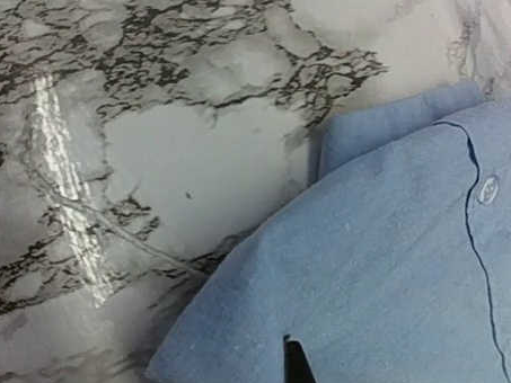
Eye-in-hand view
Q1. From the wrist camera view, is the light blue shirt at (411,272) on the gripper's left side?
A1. no

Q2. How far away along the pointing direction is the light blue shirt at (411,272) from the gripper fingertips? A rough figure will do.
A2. 2 inches

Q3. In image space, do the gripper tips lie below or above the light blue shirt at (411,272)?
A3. below

